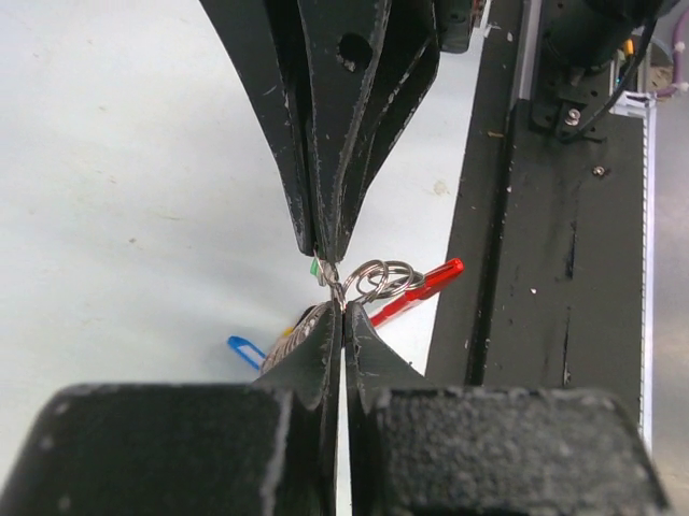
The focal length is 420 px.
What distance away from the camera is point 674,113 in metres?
0.40

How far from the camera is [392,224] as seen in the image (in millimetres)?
351

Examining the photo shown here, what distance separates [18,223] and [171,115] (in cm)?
15.1

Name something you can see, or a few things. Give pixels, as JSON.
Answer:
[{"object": "green-headed key", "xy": [314, 268]}]

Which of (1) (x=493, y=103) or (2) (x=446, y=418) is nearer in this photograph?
(2) (x=446, y=418)

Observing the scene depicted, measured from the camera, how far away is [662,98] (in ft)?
1.31

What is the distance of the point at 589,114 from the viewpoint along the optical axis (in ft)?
1.24

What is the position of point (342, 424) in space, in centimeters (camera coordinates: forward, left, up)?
(8.3, 0.1, -3.2)

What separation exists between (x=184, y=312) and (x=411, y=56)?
261 mm

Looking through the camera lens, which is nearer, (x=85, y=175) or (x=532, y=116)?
(x=85, y=175)

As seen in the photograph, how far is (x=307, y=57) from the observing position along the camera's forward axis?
9.8 cm

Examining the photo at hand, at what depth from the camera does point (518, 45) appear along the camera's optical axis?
1.417ft

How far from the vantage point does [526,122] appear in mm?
383

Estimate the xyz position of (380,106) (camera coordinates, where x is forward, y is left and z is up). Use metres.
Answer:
(0.128, -0.010, 0.047)

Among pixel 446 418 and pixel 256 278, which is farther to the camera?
pixel 256 278

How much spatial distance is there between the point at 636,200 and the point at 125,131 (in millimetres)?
450

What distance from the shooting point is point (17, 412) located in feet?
0.96

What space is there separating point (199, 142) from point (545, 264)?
310 millimetres
